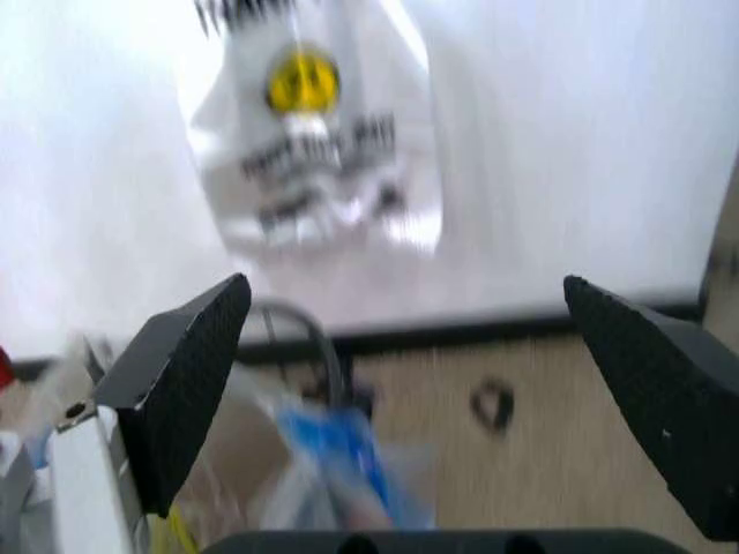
The camera is separated from pixel (x=210, y=353) by 95 millimeters.
Seen from the camera, pixel (x=633, y=79) lies at a depth of 424 millimeters.
From where the picture was taken, pixel (x=512, y=414) is about 536 millimeters away.
In this photo, of pixel (x=371, y=249) and pixel (x=219, y=376), the more distant one is pixel (x=371, y=249).
As the crow flies, pixel (x=529, y=419) to pixel (x=219, y=376) is 519 millimeters.
The real-world distance between pixel (x=371, y=249) and pixel (x=370, y=139) is approximately 144 millimeters.
